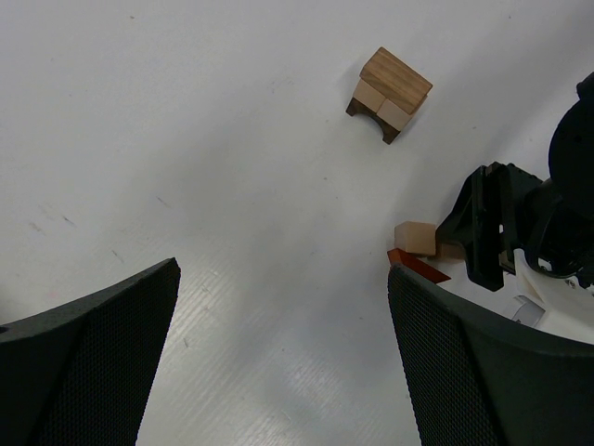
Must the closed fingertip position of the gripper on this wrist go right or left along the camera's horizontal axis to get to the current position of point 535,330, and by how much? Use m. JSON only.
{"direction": "right", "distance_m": 0.060}

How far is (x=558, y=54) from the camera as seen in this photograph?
1.441ft

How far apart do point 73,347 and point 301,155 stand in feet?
1.029

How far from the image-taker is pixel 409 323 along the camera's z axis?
4.68 inches

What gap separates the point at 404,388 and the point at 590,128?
27.5 centimetres

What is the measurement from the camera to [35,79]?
0.357 metres

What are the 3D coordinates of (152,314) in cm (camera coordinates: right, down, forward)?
(-4.9, 3.1, 12.4)

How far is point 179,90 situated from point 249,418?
0.324 meters

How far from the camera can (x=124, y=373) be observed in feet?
0.344

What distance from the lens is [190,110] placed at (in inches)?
14.56

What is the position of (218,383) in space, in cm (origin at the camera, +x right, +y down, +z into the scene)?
(-6.8, 14.0, 32.1)

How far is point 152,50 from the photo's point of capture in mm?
378

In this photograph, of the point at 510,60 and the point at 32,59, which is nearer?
the point at 32,59

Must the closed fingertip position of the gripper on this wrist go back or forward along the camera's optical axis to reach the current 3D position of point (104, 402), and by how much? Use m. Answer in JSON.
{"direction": "back", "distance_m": 0.055}

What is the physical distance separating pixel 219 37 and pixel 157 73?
3.08 inches

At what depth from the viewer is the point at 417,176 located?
38.4 centimetres

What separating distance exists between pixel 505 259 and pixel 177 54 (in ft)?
1.184

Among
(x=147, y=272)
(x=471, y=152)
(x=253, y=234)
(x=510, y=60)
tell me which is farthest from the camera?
(x=510, y=60)

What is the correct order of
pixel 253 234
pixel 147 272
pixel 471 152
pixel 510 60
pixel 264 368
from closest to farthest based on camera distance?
pixel 147 272 → pixel 264 368 → pixel 253 234 → pixel 471 152 → pixel 510 60

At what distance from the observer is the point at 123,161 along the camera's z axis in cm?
35.1

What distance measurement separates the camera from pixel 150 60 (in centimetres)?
37.6

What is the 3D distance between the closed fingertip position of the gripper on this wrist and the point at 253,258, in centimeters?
20.1

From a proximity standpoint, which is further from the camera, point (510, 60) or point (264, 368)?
point (510, 60)

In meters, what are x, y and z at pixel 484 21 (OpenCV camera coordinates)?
(0.229, -0.247, 0.436)

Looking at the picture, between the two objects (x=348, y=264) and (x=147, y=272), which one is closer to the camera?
(x=147, y=272)

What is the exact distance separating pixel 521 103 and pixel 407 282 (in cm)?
40.6

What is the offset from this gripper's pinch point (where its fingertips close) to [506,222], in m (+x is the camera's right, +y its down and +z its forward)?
(0.142, -0.019, 0.083)
